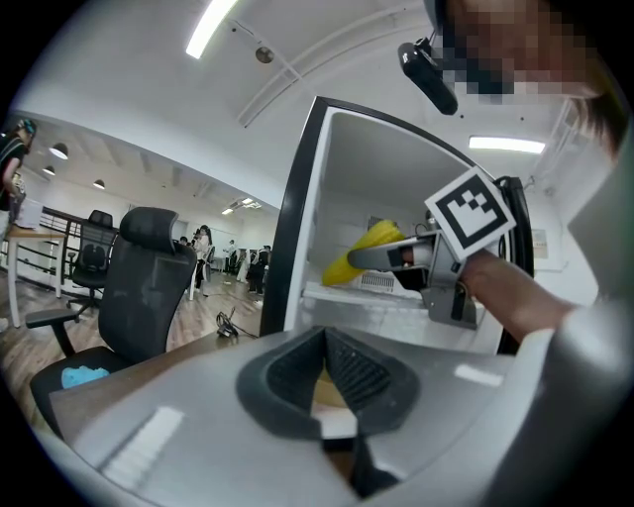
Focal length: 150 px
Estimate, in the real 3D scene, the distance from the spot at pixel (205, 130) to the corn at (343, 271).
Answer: ~318.5 centimeters.
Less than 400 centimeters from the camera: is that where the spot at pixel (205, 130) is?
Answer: Yes.
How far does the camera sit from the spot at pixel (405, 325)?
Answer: ~34.0 centimeters.
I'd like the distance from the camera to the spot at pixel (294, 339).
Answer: ~8.5 centimeters.
